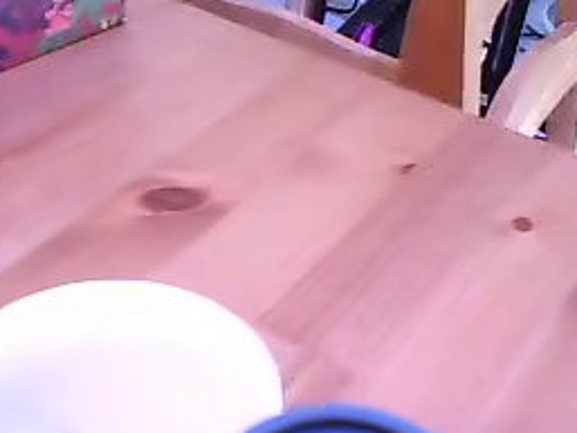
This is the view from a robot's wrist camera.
From the viewpoint of this photo, pixel x=93, y=158 is 0.458 metres away.
Between pixel x=432, y=227 and pixel x=81, y=12, the one lying at greater depth is pixel x=81, y=12.
Measured in 3D, the distance from pixel x=378, y=187 to pixel x=16, y=382 is 0.235 metres.
From where the picture was taken, pixel x=16, y=382 is about 0.263 metres away.
